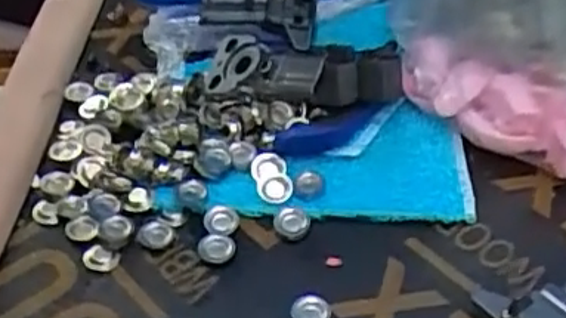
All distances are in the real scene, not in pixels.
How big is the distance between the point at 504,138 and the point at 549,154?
20mm

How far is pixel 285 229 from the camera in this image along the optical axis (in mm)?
336

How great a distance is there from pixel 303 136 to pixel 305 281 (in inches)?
2.73

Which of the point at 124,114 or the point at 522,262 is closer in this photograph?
the point at 522,262

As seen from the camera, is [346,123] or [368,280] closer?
[368,280]

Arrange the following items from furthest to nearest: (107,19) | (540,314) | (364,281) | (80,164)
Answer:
(107,19) → (80,164) → (364,281) → (540,314)

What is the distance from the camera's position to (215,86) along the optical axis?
37.6cm

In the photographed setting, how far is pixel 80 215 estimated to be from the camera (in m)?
0.34

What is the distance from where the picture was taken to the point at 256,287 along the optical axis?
317 mm

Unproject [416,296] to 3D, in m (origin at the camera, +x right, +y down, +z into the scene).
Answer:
(0.050, 0.052, 0.317)

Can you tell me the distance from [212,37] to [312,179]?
0.11 metres

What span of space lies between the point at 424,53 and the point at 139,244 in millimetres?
152

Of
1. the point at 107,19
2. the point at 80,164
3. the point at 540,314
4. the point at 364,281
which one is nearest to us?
the point at 540,314

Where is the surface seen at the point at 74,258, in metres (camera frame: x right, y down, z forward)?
(-0.083, 0.040, 0.329)

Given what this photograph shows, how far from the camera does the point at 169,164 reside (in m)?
0.35

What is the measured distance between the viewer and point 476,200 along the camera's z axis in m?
0.35

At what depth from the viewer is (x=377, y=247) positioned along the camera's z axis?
333mm

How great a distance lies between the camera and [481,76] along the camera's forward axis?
1.206 ft

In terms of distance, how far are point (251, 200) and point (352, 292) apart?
59mm

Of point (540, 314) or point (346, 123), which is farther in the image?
point (346, 123)

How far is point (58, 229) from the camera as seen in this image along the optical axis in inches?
13.36

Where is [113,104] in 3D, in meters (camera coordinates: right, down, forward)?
(-0.079, -0.026, 0.384)

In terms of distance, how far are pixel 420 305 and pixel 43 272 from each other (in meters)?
0.15
